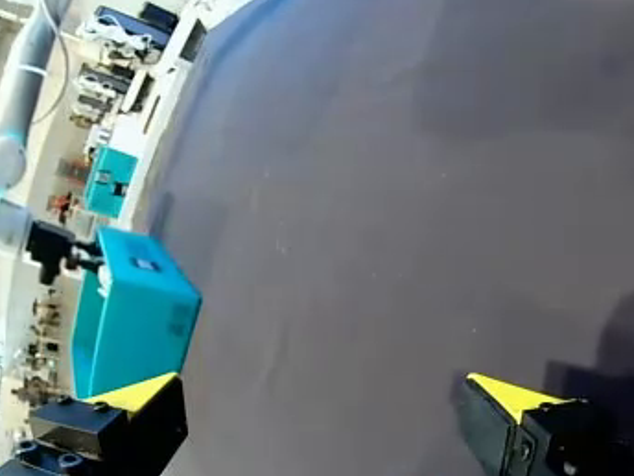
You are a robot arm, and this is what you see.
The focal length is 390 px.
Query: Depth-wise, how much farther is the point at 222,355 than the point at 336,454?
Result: 0.179 m.
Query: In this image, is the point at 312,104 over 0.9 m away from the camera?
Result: No.
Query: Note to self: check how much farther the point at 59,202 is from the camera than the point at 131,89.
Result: 1.379 m.
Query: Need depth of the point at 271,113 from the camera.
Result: 0.537 m.
